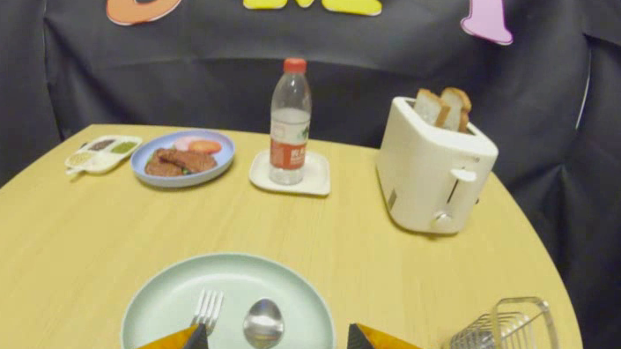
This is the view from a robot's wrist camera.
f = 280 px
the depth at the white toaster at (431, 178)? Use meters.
0.334
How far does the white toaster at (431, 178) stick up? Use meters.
0.164
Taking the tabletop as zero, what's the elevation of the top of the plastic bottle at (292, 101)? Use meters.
0.221
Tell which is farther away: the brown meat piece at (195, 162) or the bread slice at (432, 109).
brown meat piece
